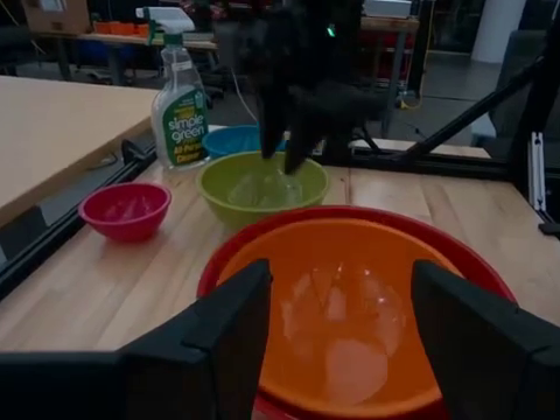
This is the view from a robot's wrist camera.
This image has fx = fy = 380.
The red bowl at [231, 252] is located 10 inches from the end effector's fingertips.
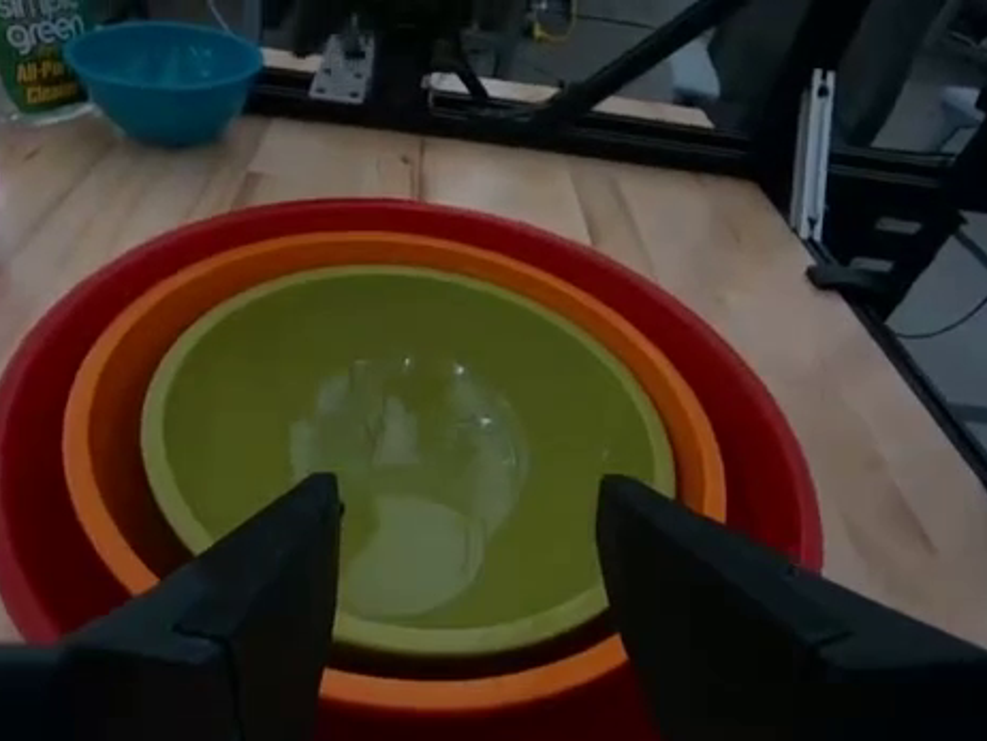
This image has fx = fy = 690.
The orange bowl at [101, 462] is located 6 inches from the end effector's fingertips.
